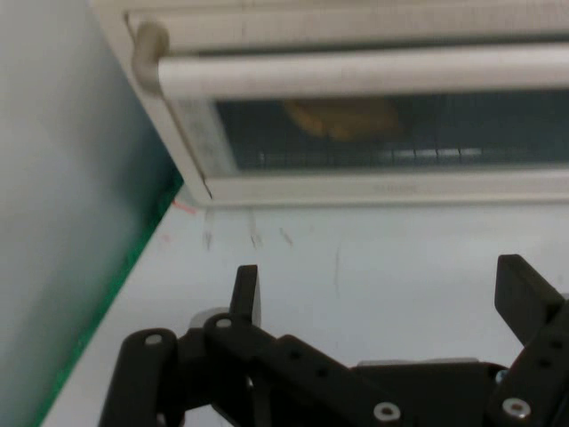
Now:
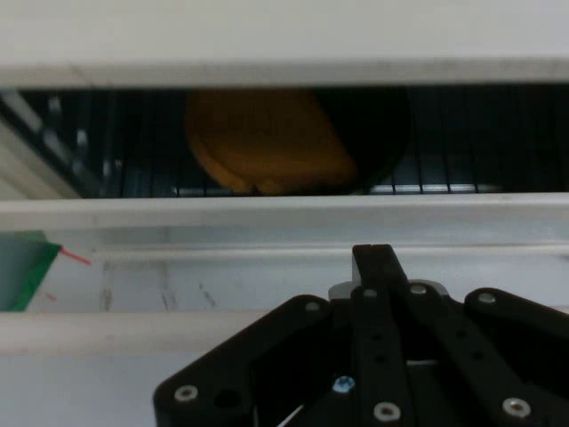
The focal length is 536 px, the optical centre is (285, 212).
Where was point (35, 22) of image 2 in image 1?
out of view
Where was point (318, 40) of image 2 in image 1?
out of view
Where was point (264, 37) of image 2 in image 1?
out of view
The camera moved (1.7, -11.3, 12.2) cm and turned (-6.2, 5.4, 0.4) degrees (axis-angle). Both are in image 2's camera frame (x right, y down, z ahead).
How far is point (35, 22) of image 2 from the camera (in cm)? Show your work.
Match in image 1: out of view, so can't triangulate
Depth: about 21.2 cm
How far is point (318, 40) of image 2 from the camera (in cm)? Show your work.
Match in image 1: out of view, so can't triangulate
Depth: about 20.5 cm
